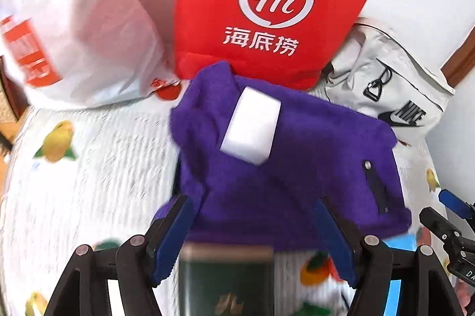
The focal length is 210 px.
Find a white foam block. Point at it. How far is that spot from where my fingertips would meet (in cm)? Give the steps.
Where the fingertips would meet: at (254, 199), depth ~ 13.1 cm
White foam block: at (249, 135), depth ~ 22.1 cm
Ahead = object depth - fingertip depth = 22.1 - 13.1 = 9.0 cm
Right of the fingertips ~ -0.5 cm
Down from the fingertips ~ -4.5 cm
Total distance = sqrt(ahead**2 + right**2 + down**2) = sqrt(9.0**2 + (-0.5)**2 + (-4.5)**2) = 10.1 cm
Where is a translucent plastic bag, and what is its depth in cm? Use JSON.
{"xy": [90, 52], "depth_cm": 13.5}
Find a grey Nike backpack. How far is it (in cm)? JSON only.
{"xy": [374, 78], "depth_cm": 28.6}
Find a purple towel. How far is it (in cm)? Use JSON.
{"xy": [324, 143], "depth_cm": 30.3}
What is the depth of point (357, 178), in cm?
29.3
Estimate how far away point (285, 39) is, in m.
0.24
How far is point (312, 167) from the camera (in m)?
0.28
